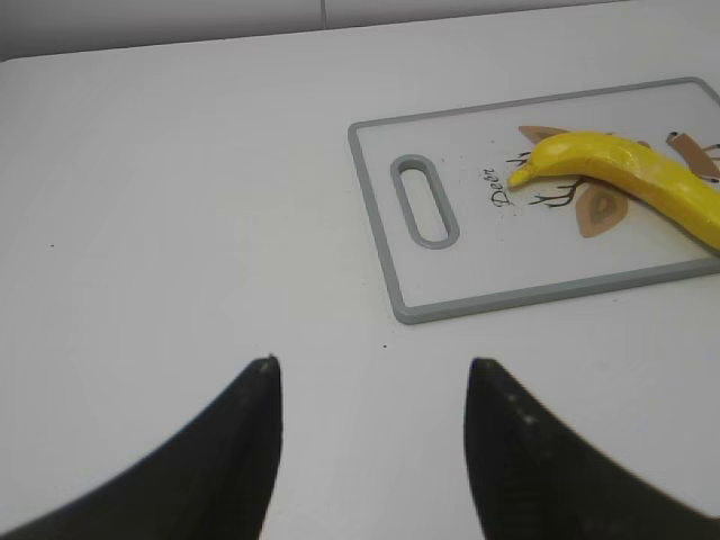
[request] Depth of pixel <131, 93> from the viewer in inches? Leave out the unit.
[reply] 22.9
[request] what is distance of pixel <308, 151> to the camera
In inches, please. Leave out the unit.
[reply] 20.3
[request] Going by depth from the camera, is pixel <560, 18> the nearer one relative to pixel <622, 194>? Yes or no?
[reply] no
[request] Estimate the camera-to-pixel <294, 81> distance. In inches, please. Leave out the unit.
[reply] 23.1
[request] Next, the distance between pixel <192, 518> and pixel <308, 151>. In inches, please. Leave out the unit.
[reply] 18.5
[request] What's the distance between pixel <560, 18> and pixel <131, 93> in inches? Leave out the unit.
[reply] 19.3
